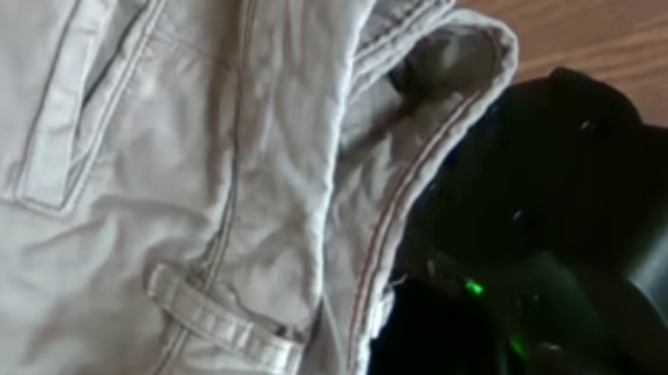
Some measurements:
In this image, the depth of the spot at pixel (518,269) is roughly 6.0 in.
The distance from the camera to the spot at pixel (479,98) minus the distance to the spot at pixel (610,251) comes out to 1.5 in.
In camera coordinates, the spot at pixel (641,263) has a depth of 5.3 in.
